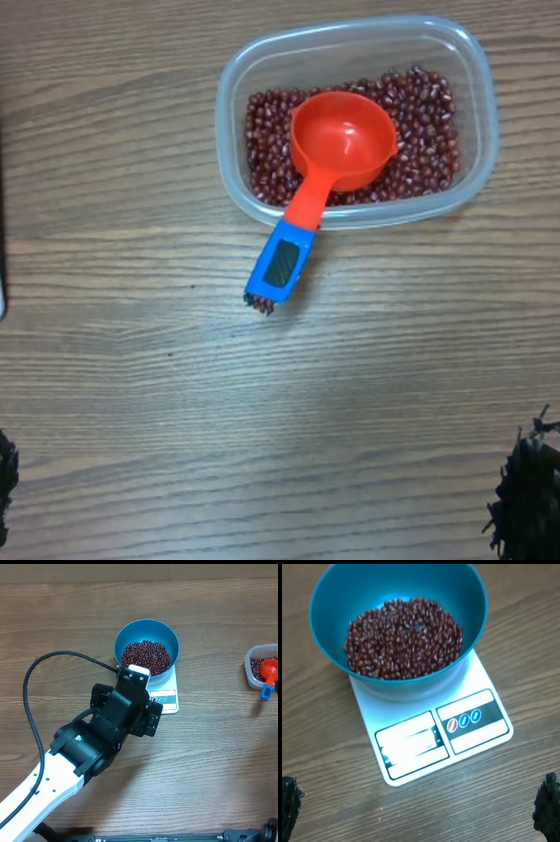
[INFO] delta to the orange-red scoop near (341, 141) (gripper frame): 5.0 centimetres to the right, 1.5 centimetres up and 26.9 centimetres forward
